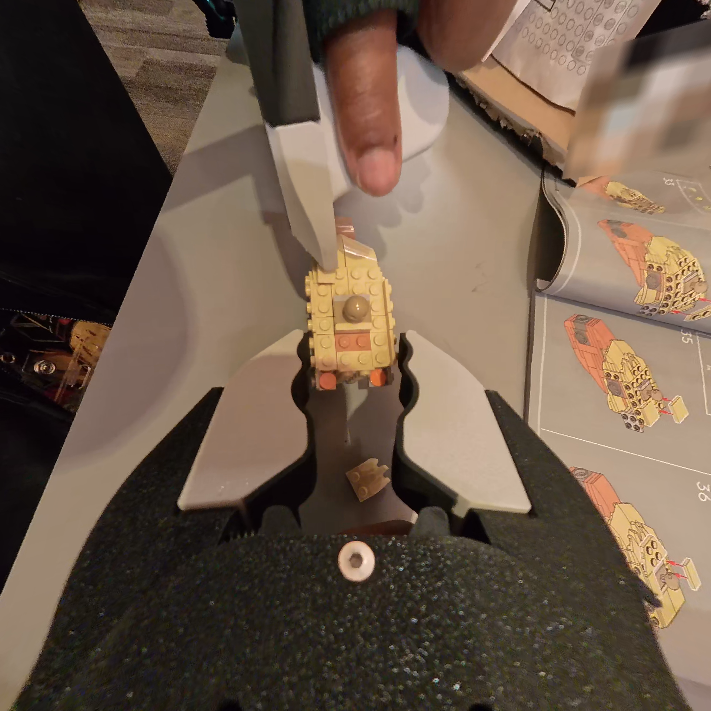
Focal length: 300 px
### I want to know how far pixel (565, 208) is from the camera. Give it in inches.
7.7 in.

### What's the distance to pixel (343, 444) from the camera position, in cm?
16.4 cm.

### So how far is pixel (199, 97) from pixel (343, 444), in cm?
199.1 cm.

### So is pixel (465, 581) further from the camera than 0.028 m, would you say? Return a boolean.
True

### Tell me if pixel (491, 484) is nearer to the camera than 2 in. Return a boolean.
False

